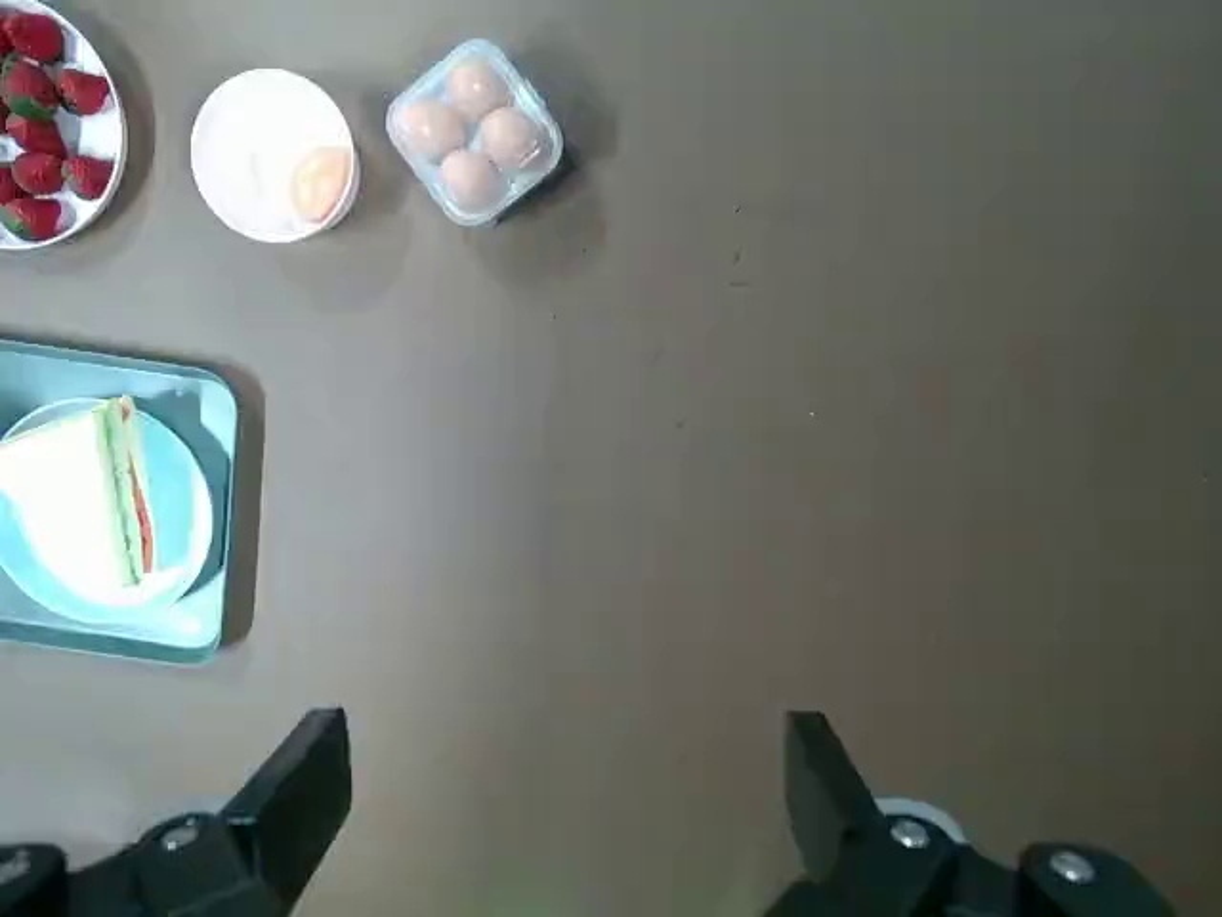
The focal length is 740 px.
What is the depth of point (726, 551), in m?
0.609
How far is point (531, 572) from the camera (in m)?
0.614
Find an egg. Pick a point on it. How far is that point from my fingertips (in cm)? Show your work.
Where the fingertips would meet: pixel (573, 721), depth ≈ 15.6 cm
Egg: pixel (478, 90), depth ≈ 50.2 cm
Forward = object depth - fingertip depth = 50.2 - 15.6 = 34.6 cm
Right of the fingertips ≈ -8.4 cm
Down from the fingertips ≈ -30.8 cm
Straight-line distance = √(forward² + right² + down²) = √(34.6² + (-8.4)² + (-30.8)²) = 47.1 cm
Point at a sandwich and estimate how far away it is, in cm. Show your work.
Location: (73, 482)
Opposite edges: (16, 507), (145, 490)
Size in pixels = √((145 - 16)² + (507 - 490)²) = 130 px
Real size ≈ 10.5 cm
Depth = focal length × real size / size in pixels = 740 × 10.5 / 130 = 59.8 cm
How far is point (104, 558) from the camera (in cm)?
58.5
